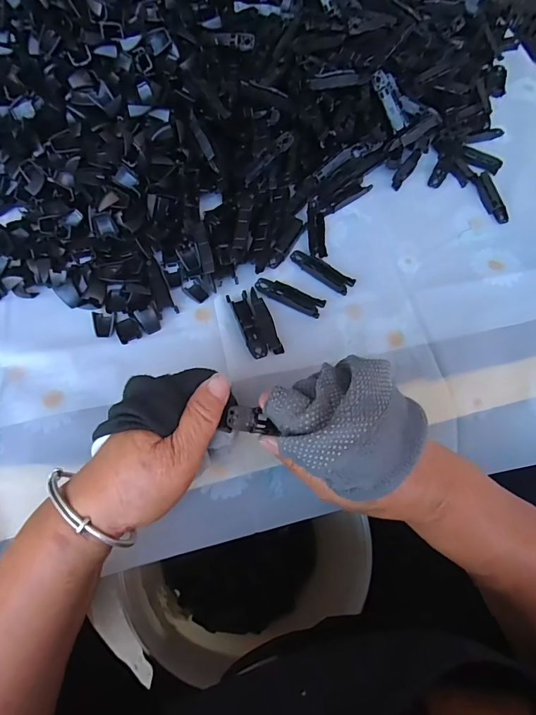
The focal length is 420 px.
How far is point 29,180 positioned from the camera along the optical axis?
0.400 metres

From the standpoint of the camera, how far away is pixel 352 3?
454 millimetres

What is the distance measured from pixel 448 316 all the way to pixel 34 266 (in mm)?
374

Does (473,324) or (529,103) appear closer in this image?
(473,324)

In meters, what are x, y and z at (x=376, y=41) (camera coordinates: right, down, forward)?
(0.114, -0.333, 0.441)

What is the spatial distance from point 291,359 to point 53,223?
0.253 m

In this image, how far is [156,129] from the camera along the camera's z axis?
39.6cm

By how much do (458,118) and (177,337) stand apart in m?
0.392

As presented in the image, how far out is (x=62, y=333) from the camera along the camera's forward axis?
0.359 metres

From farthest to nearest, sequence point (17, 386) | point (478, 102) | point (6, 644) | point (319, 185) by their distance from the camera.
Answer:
1. point (478, 102)
2. point (319, 185)
3. point (17, 386)
4. point (6, 644)

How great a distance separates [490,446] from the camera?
1.160 ft

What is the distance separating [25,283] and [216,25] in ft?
1.094

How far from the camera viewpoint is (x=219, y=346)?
0.363 m

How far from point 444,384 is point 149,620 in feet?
1.366

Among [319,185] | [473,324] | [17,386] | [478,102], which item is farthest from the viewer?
[478,102]

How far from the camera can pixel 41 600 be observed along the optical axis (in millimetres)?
221

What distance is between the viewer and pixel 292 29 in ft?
1.404

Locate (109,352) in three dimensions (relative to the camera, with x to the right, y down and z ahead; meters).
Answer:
(-0.134, -0.004, 0.353)

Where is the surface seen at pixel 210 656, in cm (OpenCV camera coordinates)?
(-6.9, 35.8, 50.0)

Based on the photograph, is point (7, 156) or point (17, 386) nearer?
point (17, 386)

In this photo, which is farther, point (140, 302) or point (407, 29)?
point (407, 29)

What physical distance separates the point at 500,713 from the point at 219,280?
0.342 m

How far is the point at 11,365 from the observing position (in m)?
0.345
